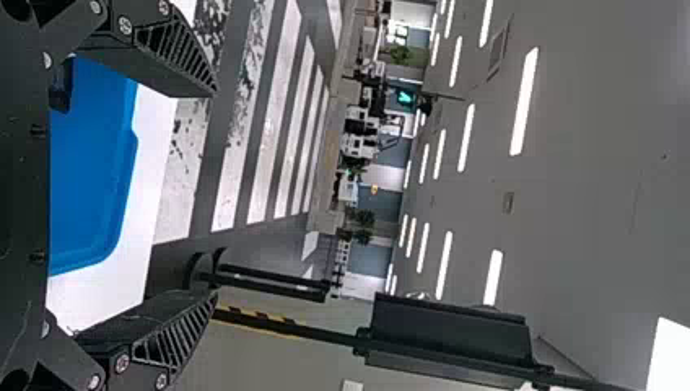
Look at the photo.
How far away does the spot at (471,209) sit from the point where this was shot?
Approx. 5.46m
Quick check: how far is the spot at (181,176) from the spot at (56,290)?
Approx. 1.73m
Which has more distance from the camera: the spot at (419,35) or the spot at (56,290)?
The spot at (419,35)
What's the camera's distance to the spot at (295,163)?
Approx. 4.64m
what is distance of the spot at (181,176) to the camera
Approx. 1.96m
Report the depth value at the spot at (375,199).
Approx. 12.68m
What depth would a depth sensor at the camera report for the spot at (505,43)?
Approx. 5.21m
